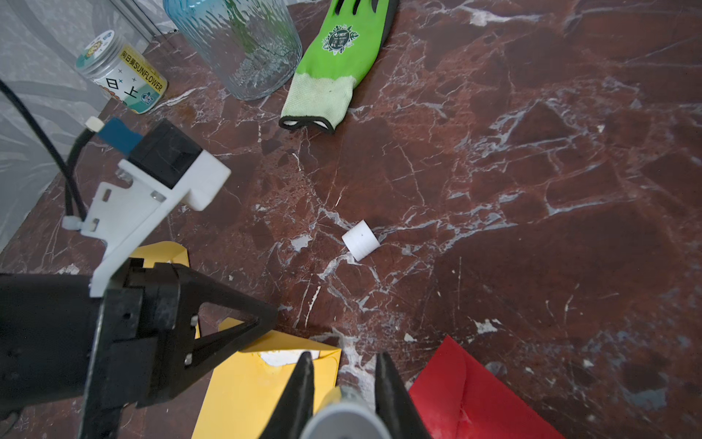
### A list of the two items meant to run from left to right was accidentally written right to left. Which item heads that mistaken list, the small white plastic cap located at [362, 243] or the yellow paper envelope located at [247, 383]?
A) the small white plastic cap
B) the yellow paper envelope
A)

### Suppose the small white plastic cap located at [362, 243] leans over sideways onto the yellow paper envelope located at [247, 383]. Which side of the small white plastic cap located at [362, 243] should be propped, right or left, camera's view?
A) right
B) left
B)

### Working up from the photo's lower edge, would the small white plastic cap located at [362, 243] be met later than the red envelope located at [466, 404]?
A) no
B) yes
B)

